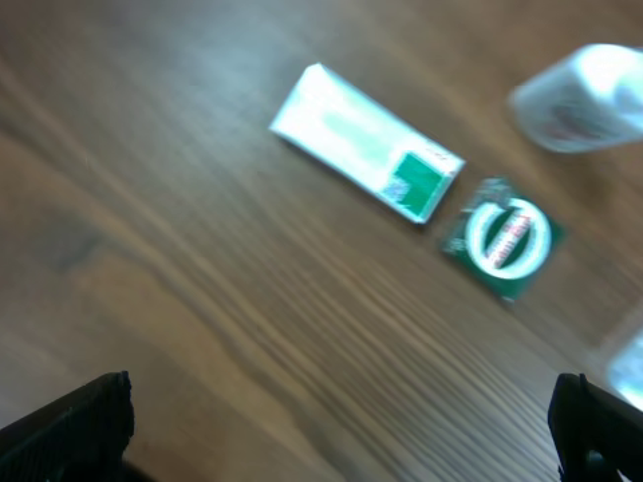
In this photo, the way the calamol bottle at pixel column 608, row 99 must go, left or right, to reach the small green Zam-Buk box at pixel column 501, row 241 is left.
From the camera's view, relative to the small green Zam-Buk box at pixel column 501, row 241, the green-and-white box at pixel column 332, row 121 is on the left.
In image terms, the vertical direction the green-and-white box at pixel column 332, row 121 must move to reach the small green Zam-Buk box at pixel column 501, row 241 is down.
Sliding the calamol bottle at pixel column 608, row 99 over to the small green Zam-Buk box at pixel column 501, row 241 would move it in the image in this vertical direction: down.
